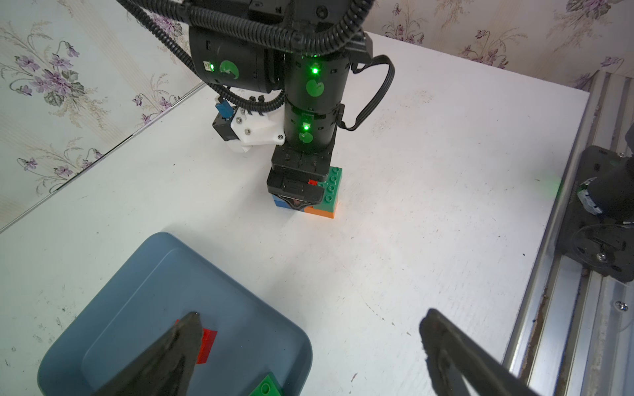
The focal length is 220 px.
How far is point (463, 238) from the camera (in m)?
0.309
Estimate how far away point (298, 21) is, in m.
0.147
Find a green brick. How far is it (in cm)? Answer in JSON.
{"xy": [329, 207], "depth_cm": 31.8}
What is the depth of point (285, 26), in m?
0.152
